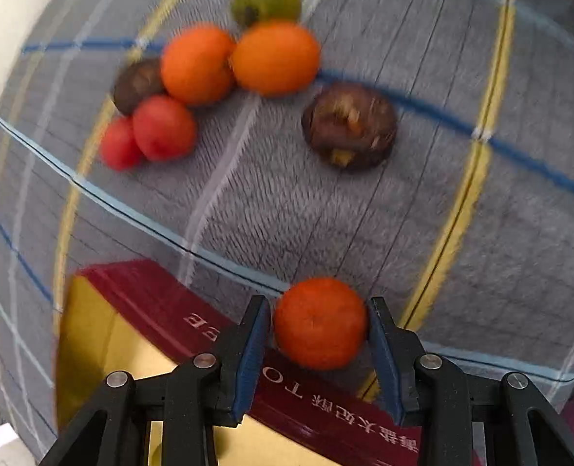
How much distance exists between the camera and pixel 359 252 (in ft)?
0.413

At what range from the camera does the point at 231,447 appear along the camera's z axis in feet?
0.482

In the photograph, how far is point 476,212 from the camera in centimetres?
11.2

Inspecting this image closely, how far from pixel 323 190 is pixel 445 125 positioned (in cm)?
6.4

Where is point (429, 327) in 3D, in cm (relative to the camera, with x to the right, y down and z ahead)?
(6.2, 4.3, 11.8)

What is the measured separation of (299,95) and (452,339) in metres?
0.135

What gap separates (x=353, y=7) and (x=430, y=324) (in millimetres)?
166

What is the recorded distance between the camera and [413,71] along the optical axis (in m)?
0.118

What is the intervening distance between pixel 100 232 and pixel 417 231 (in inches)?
7.22

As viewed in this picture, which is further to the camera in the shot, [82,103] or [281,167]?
[82,103]

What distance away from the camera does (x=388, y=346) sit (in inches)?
3.23

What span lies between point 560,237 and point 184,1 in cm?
26.9

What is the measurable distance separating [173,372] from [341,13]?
17.4cm

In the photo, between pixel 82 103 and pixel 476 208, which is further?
pixel 82 103

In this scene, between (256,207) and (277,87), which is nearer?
(277,87)

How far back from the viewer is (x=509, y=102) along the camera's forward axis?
0.346 feet

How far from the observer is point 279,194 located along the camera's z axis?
135 mm

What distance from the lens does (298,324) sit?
10.8 centimetres

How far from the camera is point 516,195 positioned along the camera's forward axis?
106 mm

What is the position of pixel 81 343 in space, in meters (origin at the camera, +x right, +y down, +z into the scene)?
(-0.120, 0.063, 0.134)

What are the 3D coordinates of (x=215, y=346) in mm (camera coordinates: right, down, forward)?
(-22, 35, 85)
